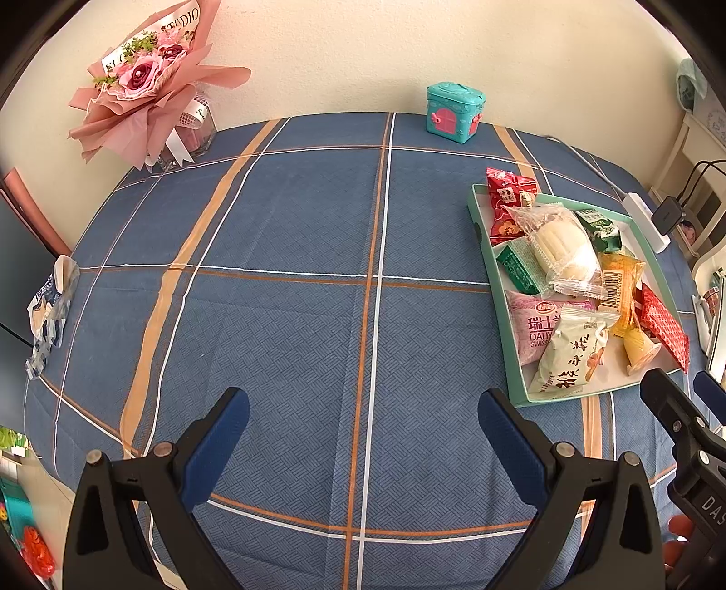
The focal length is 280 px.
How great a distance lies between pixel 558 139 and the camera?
1.229 ft

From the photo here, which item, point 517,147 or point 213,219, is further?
point 517,147

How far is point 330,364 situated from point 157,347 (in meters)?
0.184

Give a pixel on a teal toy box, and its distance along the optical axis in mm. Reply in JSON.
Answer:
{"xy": [454, 111], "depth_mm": 317}

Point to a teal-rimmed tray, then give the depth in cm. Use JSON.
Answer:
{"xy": [504, 327], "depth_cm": 20.3}

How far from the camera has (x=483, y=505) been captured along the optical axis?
15.5 cm

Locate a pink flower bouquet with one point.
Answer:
(150, 86)

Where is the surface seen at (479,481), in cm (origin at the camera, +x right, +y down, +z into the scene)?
(8.6, 12.4, 16.4)

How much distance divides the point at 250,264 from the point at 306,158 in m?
0.193

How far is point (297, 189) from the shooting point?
317 mm

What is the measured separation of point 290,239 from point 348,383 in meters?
0.162

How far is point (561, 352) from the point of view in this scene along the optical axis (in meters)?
0.163

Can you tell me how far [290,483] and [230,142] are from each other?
542 millimetres

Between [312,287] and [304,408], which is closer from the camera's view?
[304,408]

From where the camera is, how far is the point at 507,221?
0.249 metres

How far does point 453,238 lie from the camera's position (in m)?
0.268

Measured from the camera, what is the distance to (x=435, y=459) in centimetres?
17.6

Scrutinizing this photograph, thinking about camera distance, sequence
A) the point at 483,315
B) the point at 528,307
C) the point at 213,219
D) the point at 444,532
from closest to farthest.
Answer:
the point at 444,532 < the point at 528,307 < the point at 483,315 < the point at 213,219

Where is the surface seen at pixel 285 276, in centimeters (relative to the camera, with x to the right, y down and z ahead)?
(-7.2, -3.4, 25.7)

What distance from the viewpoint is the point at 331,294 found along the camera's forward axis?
24.5 cm
